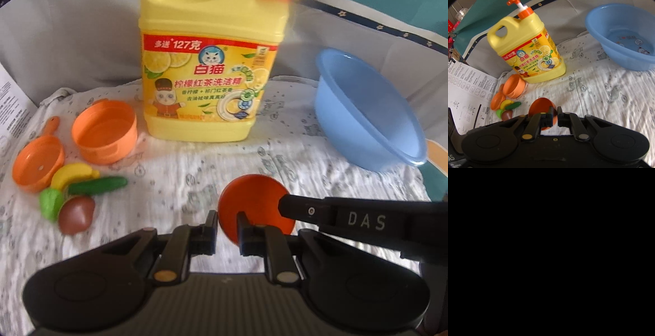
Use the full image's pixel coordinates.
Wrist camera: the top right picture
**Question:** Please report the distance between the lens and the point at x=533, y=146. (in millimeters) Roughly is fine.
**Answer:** 48

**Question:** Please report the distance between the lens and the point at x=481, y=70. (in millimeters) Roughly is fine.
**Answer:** 516

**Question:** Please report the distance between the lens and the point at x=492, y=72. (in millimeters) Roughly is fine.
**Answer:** 520

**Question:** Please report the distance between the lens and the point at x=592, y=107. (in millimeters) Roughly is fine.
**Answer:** 201

